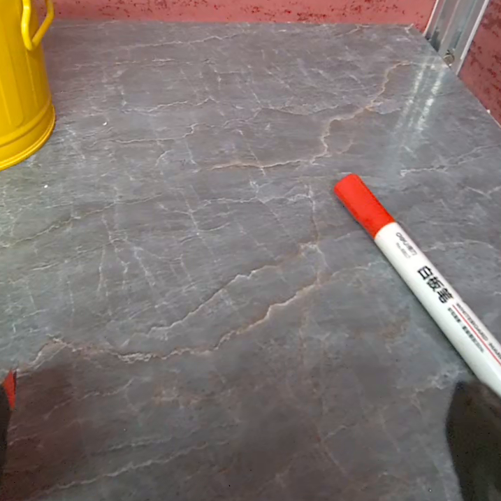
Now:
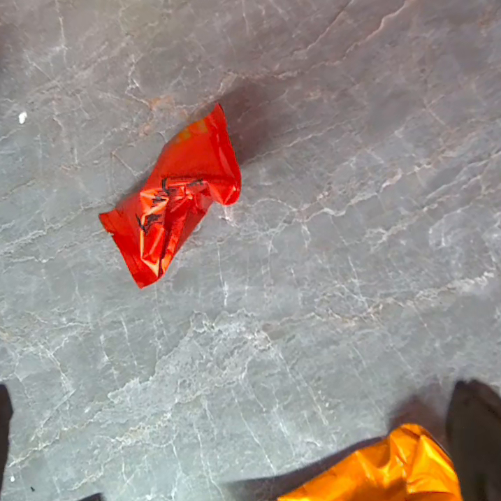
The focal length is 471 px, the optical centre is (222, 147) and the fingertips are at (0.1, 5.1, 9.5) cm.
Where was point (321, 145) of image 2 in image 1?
[162, 483]
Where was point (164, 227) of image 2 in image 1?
out of view
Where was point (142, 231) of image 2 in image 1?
out of view
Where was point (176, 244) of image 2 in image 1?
out of view
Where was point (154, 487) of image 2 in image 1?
out of view
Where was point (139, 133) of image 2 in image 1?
out of view
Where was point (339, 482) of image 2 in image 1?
out of view
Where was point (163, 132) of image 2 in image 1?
out of view
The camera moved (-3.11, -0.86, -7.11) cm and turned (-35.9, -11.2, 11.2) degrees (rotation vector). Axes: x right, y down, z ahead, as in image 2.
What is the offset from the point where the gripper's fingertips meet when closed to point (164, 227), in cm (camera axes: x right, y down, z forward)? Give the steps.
In image 1: out of view, so can't triangulate
Estimated depth ≈ 25.7 cm
Right of the camera ≈ -3.1 cm
Down from the camera ≈ 4.1 cm
From the fingertips = (right, down, depth) − fingertips = (-3.1, 4.1, 25.7) − (0.1, 5.1, 9.5) = (-3.2, -1.0, 16.2) cm
Between the fingers? no
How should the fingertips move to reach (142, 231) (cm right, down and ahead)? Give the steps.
In image 1: out of view, so can't triangulate
Estimated depth ≈ 24.9 cm
Right of the camera ≈ -4.2 cm
Down from the camera ≈ 4.1 cm
From the fingertips = (right, down, depth) − fingertips = (-4.2, 4.1, 24.9) − (0.1, 5.1, 9.5) = (-4.3, -1.0, 15.4) cm
Between the fingers? no
